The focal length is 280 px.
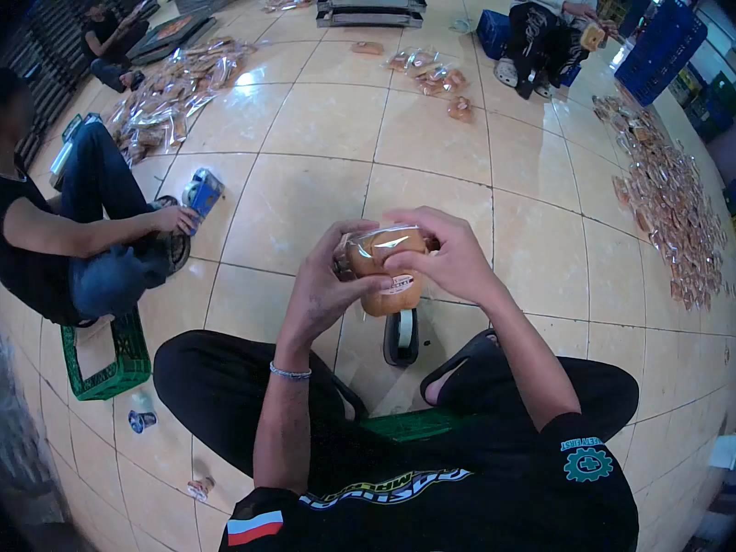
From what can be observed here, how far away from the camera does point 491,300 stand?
0.304 m

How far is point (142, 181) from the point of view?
2.655 ft

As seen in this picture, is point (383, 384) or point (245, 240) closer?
point (383, 384)

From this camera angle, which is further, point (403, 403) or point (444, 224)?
point (403, 403)

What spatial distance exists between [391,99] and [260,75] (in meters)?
0.634

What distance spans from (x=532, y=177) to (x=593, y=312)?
0.539 m

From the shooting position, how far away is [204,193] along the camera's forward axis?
0.733 meters

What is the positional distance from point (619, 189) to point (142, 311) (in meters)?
1.994

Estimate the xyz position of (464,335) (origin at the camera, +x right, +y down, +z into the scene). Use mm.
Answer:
(258, 161, 719)

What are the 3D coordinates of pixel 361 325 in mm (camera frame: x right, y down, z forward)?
(-16, 127, 716)

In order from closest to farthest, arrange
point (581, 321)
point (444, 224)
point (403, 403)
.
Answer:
point (444, 224), point (403, 403), point (581, 321)

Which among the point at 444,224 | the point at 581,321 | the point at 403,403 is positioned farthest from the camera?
the point at 581,321

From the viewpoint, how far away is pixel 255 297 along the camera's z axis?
718 mm

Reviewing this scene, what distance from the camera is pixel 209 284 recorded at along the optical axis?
0.740 metres

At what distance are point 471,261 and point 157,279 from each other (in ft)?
2.415

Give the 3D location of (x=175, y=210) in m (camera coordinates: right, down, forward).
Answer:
(-0.542, -0.181, 0.645)

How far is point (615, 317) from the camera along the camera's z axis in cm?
73.8

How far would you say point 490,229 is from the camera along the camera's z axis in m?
0.805

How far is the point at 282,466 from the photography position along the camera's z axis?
26.8 centimetres

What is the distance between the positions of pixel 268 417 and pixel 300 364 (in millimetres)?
79

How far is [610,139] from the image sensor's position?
0.984 m

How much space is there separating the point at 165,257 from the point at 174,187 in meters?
0.343

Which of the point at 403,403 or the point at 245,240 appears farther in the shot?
the point at 245,240
